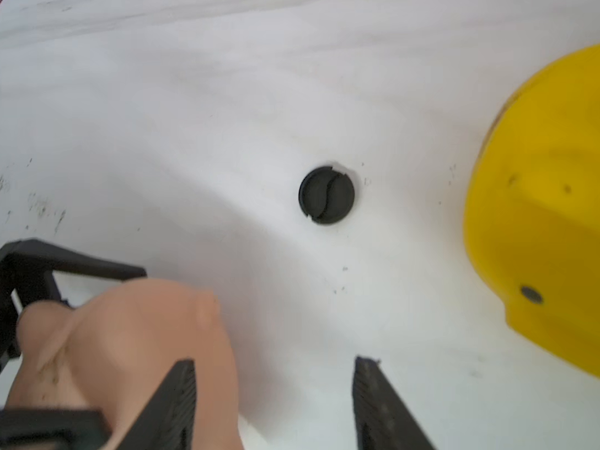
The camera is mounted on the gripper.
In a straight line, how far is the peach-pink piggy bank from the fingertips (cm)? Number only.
10.5
